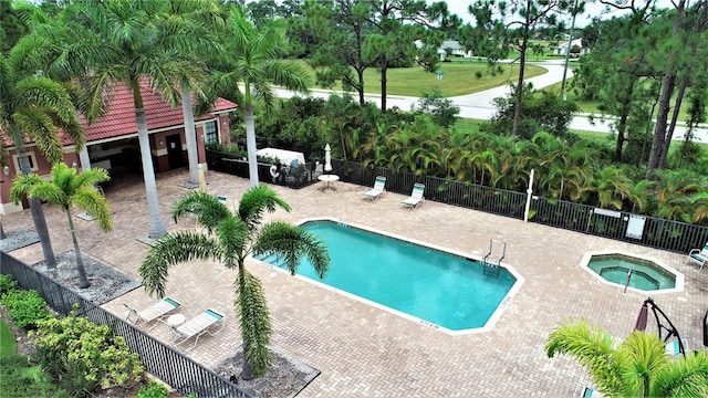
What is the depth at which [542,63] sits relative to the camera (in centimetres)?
6788

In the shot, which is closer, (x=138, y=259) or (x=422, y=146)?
(x=138, y=259)

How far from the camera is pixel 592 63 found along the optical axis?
67.6 feet

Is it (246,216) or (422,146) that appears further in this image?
(422,146)

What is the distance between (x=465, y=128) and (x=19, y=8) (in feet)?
81.7

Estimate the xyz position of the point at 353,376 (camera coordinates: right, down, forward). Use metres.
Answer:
(-0.01, 3.59, 9.74)

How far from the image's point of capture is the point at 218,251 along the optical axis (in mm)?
8719

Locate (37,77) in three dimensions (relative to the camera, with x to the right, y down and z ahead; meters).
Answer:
(-7.98, -3.05, 12.12)

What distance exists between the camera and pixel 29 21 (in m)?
17.2

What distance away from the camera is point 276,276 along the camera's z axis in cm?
1373

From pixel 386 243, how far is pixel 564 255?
564 cm

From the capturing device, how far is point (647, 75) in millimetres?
18438

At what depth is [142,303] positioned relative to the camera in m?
12.5

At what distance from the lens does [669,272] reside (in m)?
14.0

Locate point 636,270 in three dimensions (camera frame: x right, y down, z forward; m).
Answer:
(8.56, 2.16, 14.58)

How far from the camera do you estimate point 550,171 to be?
664 inches

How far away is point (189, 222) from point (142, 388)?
9.16m

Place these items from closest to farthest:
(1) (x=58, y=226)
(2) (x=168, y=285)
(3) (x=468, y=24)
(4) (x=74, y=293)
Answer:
(4) (x=74, y=293) < (2) (x=168, y=285) < (1) (x=58, y=226) < (3) (x=468, y=24)

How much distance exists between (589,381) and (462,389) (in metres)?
2.52

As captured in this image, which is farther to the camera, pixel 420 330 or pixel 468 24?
pixel 468 24

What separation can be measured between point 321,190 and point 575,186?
33.1ft

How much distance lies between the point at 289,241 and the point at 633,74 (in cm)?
1645

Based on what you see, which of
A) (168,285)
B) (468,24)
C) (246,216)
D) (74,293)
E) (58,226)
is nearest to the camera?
(246,216)
